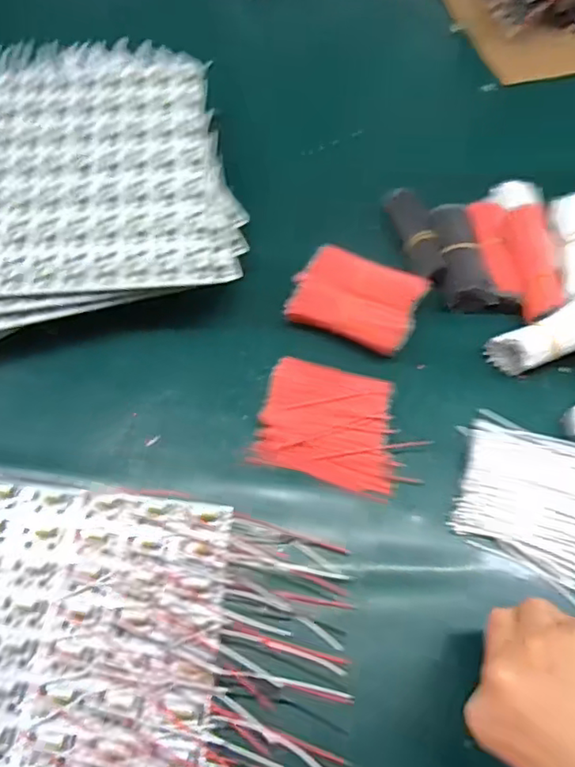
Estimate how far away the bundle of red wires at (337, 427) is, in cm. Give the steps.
Edges: (254, 442), (405, 480)
Actual span: about 11.2 cm
Apparent span = sqrt((405 - 254)^2 + (480 - 442)^2) = 156 px
Focal length: about 590 px
Depth = focal length * actual span / apparent span = 590 * 11.2 / 156 = 42.4 cm
